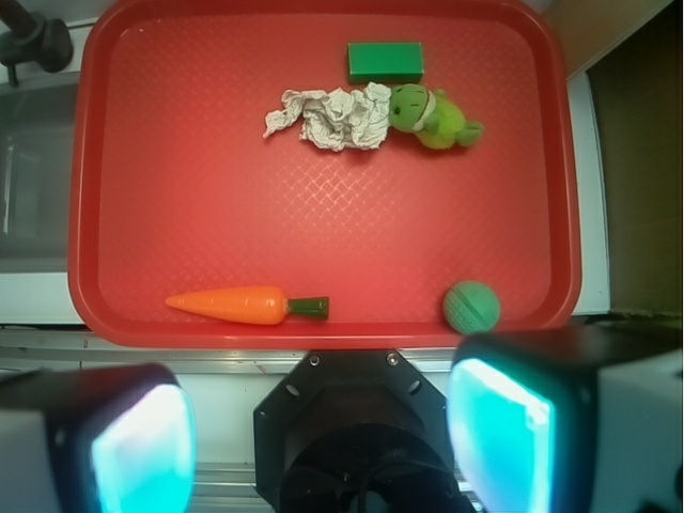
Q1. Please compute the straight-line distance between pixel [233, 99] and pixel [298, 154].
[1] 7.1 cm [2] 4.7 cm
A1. 1

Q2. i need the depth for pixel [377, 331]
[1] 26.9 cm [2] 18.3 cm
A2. 1

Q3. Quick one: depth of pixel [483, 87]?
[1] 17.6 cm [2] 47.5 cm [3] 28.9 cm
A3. 3

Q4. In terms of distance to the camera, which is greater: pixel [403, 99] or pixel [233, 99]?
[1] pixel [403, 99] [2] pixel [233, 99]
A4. 2

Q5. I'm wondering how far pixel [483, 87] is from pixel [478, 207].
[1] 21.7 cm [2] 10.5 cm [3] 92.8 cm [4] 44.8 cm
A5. 2

